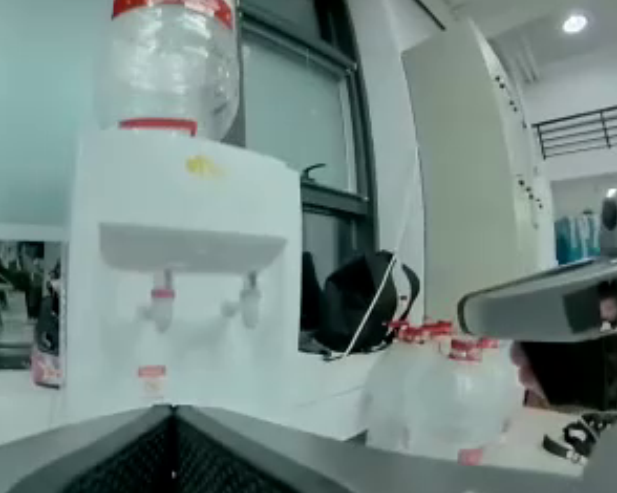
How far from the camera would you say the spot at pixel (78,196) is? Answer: Roughly 0.24 m.
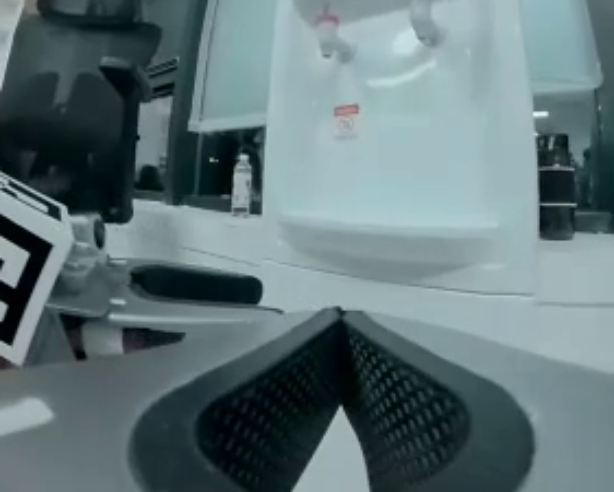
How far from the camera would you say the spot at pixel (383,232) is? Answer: Roughly 0.28 m.
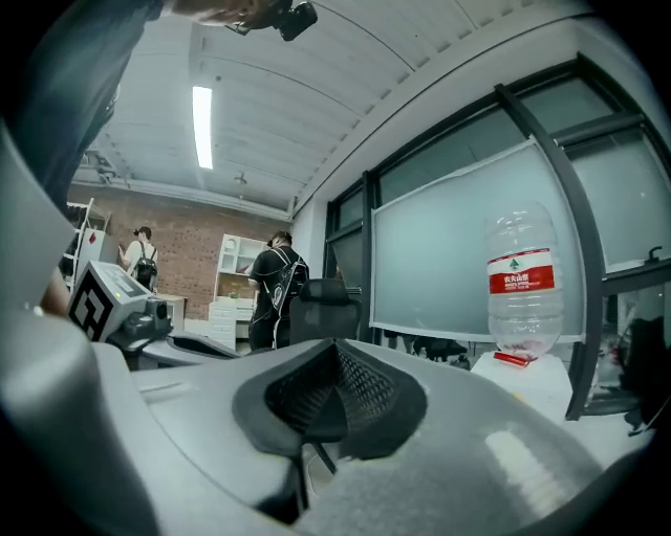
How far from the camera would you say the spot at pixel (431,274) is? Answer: Roughly 1.08 m.
